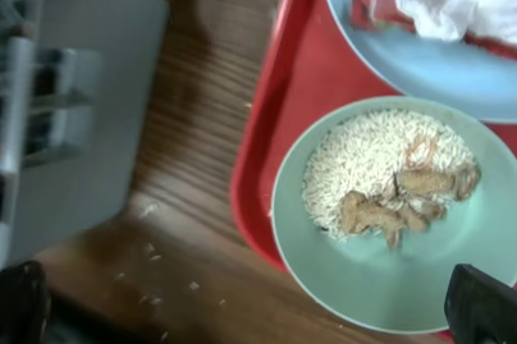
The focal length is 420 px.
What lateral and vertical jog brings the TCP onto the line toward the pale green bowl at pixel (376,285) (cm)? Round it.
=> right: 7; down: 11
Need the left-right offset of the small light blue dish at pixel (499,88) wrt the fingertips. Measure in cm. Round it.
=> right: 13
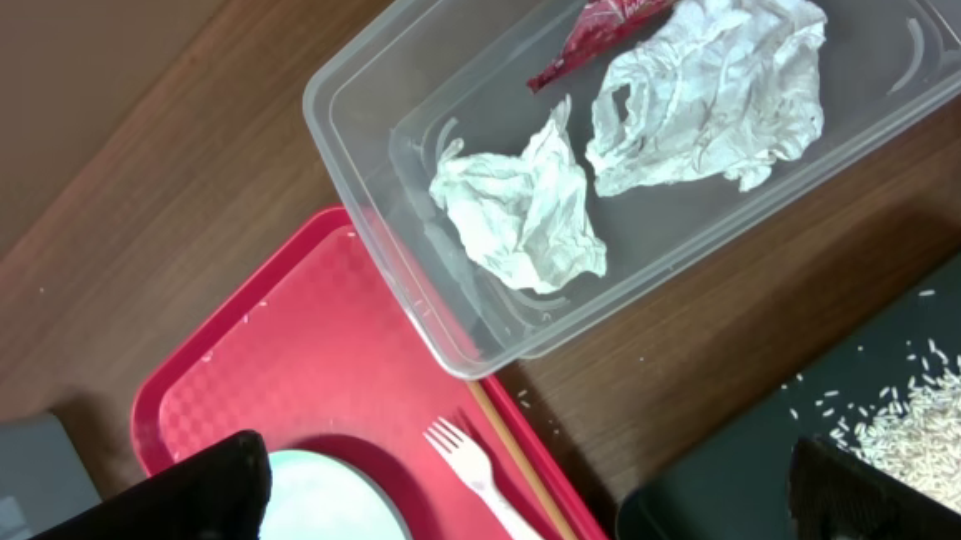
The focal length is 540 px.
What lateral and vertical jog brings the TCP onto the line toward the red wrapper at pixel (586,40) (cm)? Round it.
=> right: 3; up: 6
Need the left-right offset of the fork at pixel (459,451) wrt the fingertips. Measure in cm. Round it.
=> left: 5
